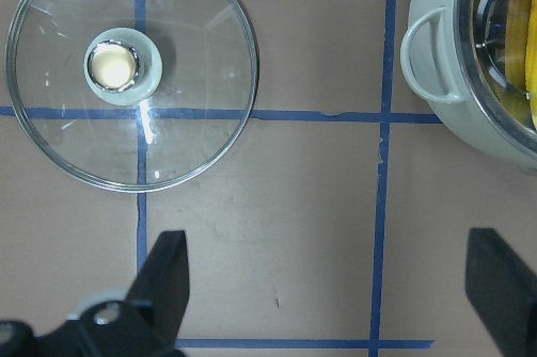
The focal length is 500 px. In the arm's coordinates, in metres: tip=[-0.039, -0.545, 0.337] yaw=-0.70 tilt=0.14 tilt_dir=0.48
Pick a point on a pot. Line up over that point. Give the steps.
Pot: pixel (454, 42)
Spot straight below the gripper: (292, 139)
Gap right in the image ≈ 0.112 m
Gap up in the image ≈ 0.081 m
Image right, in the arm's axes = (cos(yaw), sin(yaw)) = (cos(-0.70), sin(-0.70)) = (0.765, -0.644)
Image up, in the arm's axes = (-sin(yaw), cos(yaw)) = (0.644, 0.765)
Move = gap right * image right + gap up * image up = 0.112 * (0.765, -0.644) + 0.081 * (0.644, 0.765) = (0.138, -0.010) m
Target = tip + move = (-0.039, -0.545) + (0.138, -0.010) = (0.099, -0.555) m
Length of the move = sqrt(0.138^2 + (-0.010)^2) = 0.138 m
Lined up before moving (within 0.02 m)? 0.138 >= 0.02, so no
